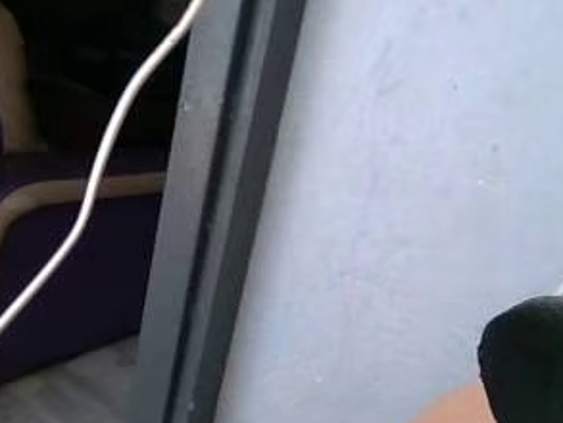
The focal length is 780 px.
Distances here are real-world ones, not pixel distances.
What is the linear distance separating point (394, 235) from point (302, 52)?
0.616ft

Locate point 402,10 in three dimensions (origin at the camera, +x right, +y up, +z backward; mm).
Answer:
(100, 168, -695)

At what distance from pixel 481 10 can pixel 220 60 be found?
8.56 inches

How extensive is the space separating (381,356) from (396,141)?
20.2 cm

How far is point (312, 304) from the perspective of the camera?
0.778m

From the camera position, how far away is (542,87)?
2.144 ft

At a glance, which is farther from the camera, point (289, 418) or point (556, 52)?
point (289, 418)

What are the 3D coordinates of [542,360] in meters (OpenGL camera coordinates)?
(0.029, -0.017, -0.092)

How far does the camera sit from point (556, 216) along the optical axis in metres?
0.662

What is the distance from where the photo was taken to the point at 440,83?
2.268 feet

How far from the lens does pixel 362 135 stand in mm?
731

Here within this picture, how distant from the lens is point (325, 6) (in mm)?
726

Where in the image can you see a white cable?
[110,139]

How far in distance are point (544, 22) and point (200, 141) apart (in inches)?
11.75

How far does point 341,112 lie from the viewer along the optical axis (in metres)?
0.737

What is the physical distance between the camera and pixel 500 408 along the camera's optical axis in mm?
102
